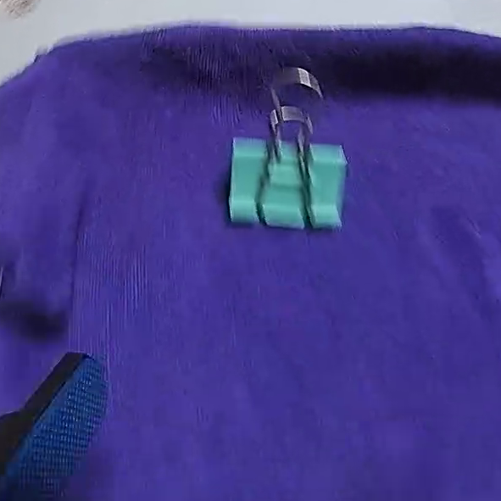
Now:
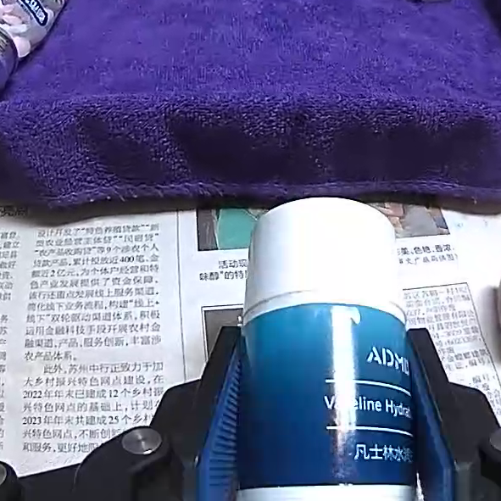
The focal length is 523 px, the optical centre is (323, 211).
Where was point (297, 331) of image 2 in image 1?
out of view
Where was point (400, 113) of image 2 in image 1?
out of view
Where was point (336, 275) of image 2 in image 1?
out of view
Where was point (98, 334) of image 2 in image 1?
out of view
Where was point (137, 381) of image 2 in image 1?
out of view
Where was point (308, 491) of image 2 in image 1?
out of view
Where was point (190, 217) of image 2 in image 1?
out of view
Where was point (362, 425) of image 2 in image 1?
out of view
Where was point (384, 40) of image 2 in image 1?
out of view
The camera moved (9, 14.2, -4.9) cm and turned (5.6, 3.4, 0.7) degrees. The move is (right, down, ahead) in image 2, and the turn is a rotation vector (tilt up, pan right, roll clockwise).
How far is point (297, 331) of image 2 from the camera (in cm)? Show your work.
In image 1: out of view, so can't triangulate
Depth by eye: about 9.0 cm
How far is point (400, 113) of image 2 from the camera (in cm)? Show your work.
In image 1: out of view, so can't triangulate
Depth by eye: about 16.2 cm
